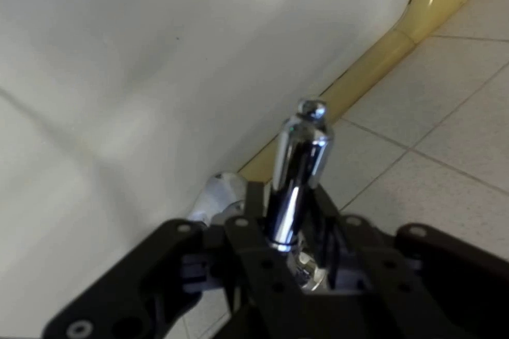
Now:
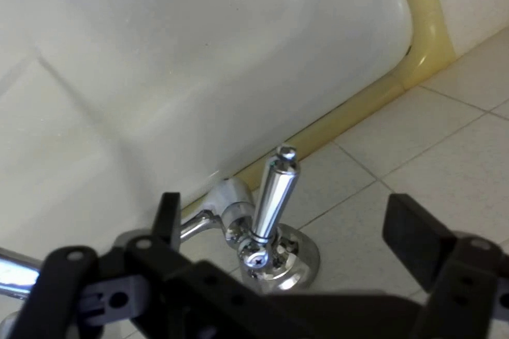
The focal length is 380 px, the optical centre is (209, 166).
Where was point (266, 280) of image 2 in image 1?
hidden
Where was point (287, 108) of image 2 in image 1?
[281, 91]
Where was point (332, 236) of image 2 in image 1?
hidden
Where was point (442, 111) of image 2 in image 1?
[470, 56]
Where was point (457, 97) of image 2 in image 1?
[484, 36]
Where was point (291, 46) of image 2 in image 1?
[273, 25]
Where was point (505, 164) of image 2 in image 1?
out of view
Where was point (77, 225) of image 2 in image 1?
[65, 266]
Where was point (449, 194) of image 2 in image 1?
out of view
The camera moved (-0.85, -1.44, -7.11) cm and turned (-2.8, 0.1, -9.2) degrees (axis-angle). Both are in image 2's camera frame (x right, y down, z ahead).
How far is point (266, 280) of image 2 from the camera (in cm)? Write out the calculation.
Match in image 1: hidden, so can't triangulate
Depth: about 30.9 cm
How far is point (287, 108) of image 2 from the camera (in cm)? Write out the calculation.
Match in image 1: (281, 91)
Lens distortion: small
Corrected for the turn = (281, 91) rotated by (2.8, -0.1, 9.2) degrees = (294, 84)
Disparity in y = 84 - 108 = -24 px
Pixels from centre = 84 - 166 = -82 px
Depth = (focal length * move down - pixels from centre * move ahead) / disparity = (380 * (-1.44) - (-82) * (-7.11)) / (-24) = (-547.2 - 583.02) / (-24) = -1130.22 / (-24) = 47.1 cm
